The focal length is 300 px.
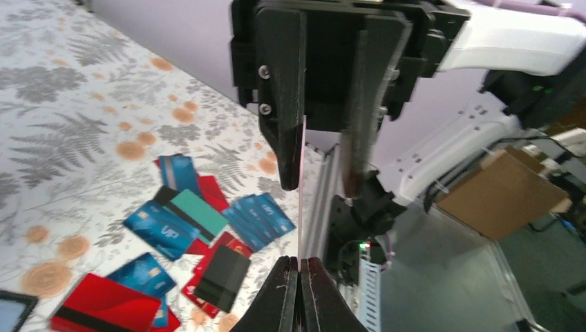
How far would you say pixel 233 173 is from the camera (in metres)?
0.551

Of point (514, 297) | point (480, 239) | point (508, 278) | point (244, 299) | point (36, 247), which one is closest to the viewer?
point (36, 247)

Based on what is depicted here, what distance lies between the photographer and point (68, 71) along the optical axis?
519 millimetres

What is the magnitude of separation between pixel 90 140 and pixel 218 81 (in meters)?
0.379

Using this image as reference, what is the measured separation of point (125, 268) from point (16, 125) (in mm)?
258

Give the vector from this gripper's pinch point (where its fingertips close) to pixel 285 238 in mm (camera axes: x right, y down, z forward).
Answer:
(-16, 90, 413)

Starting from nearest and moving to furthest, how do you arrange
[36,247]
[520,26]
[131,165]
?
1. [520,26]
2. [36,247]
3. [131,165]

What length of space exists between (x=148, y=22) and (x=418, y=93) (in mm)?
672

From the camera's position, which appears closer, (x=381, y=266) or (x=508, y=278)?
(x=381, y=266)

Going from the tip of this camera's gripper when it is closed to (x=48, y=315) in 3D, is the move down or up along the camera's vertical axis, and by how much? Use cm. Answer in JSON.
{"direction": "down", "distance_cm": 11.2}

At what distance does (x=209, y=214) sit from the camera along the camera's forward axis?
0.457m

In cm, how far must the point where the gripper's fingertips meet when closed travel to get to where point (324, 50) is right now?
10.5

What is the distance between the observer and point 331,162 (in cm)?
75.0

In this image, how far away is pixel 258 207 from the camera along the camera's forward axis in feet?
1.703

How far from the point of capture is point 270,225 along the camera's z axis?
1.656 feet

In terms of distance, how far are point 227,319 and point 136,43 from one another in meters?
0.629

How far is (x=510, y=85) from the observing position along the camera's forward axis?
0.382 m

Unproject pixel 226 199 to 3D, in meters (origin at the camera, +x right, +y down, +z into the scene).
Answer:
(-0.113, 0.057, 0.497)

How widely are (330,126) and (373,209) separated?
1.066ft

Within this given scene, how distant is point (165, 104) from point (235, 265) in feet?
1.154

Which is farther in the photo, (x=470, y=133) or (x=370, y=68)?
(x=470, y=133)

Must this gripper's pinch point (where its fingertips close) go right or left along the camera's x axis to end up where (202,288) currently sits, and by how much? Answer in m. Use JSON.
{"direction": "left", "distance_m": 0.119}

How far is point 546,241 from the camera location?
2.812m

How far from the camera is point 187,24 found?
0.709 metres

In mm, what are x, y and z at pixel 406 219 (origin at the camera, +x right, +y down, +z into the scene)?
(280, 136, 743)

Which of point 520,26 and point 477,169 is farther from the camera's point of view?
point 477,169

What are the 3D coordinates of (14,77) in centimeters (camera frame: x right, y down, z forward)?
(-42.9, -13.3, 45.4)
